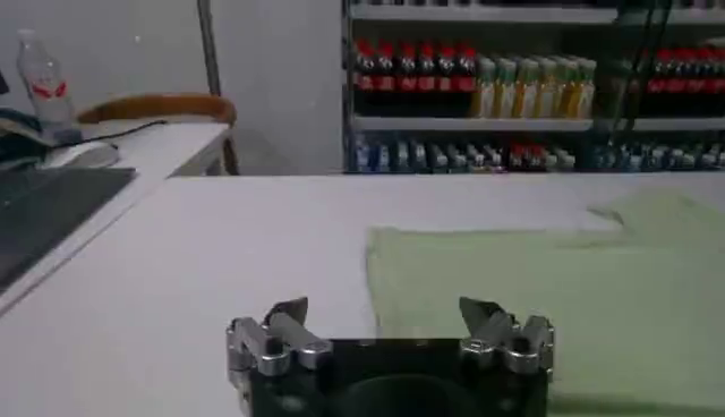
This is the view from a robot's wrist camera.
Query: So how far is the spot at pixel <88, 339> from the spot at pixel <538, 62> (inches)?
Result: 58.4 in
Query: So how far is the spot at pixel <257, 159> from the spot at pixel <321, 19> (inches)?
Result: 30.0 in
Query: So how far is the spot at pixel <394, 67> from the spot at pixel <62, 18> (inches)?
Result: 61.1 in
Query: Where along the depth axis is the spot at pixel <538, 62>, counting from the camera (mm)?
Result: 1333 mm
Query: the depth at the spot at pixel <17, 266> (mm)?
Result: 395 mm
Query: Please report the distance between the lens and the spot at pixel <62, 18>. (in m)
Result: 1.670 m
